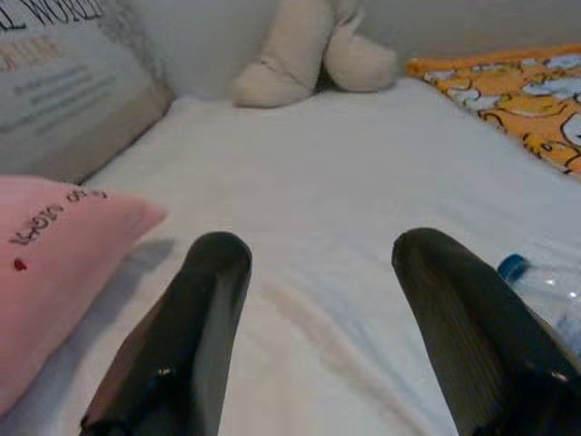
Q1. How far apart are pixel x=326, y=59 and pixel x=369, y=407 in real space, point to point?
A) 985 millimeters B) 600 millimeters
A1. A

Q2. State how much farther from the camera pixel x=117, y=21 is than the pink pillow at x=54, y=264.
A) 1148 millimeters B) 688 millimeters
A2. B

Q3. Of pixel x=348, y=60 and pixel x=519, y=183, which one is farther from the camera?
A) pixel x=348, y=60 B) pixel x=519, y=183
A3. A

